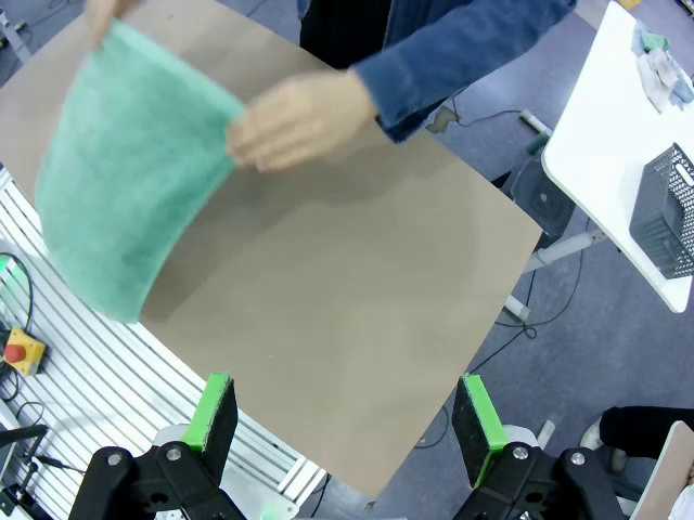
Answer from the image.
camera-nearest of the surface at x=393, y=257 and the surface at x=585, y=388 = surface at x=393, y=257
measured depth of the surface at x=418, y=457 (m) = 1.46
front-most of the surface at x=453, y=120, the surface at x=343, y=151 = surface at x=343, y=151
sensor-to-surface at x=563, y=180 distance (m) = 0.77
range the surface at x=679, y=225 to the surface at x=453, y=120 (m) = 1.24
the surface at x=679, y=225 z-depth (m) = 0.83
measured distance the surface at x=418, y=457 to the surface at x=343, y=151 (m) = 1.29
